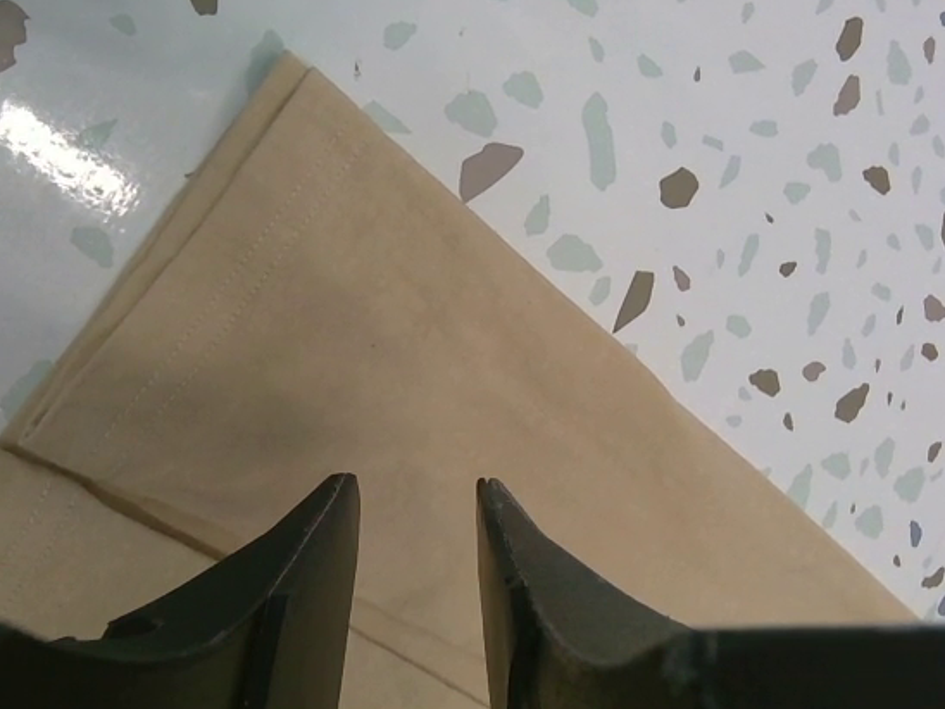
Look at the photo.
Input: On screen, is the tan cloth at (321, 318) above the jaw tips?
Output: Yep
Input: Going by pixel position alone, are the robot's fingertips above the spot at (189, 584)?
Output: Yep
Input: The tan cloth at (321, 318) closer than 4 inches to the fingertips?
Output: Yep
